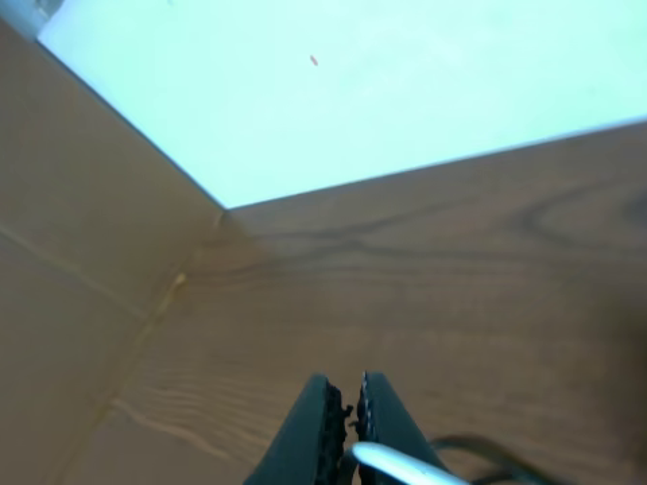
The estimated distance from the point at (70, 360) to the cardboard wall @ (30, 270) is 13 cm.
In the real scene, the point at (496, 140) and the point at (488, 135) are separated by 1 cm, point to point.
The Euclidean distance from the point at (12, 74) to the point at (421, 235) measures 53 cm.
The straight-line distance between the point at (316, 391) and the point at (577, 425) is 25 cm.
